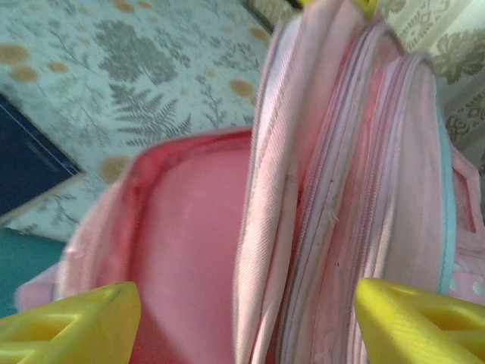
Prompt: In a vertically flipped version of this photo, is the book at <35, 168> on the right or left?
Response: left

Prompt: After a horizontal flip (left swapped with right), which half of the image would the book at <35, 168> be in, right or left?
Response: right

